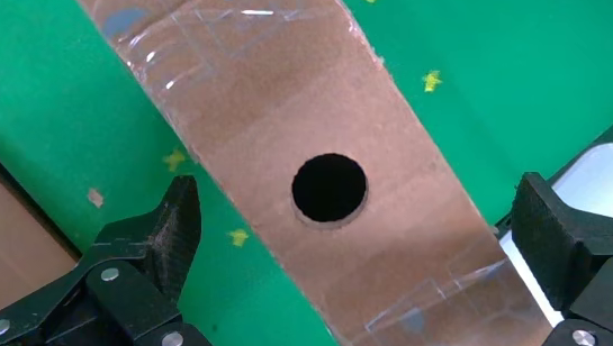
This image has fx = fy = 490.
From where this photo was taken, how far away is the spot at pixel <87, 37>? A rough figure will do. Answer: Around 13 in
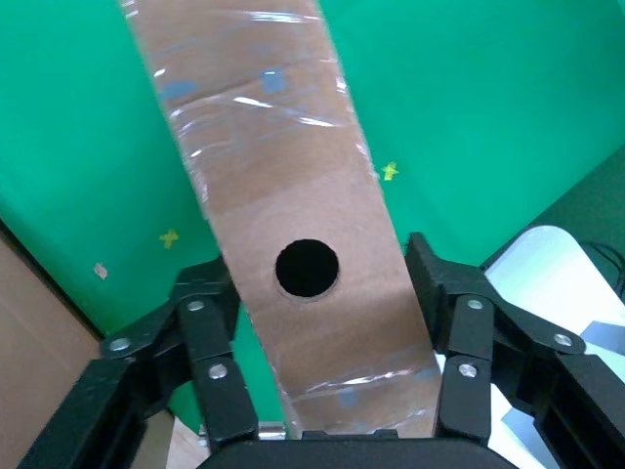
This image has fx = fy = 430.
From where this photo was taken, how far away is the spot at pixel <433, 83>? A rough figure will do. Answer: Around 16 in
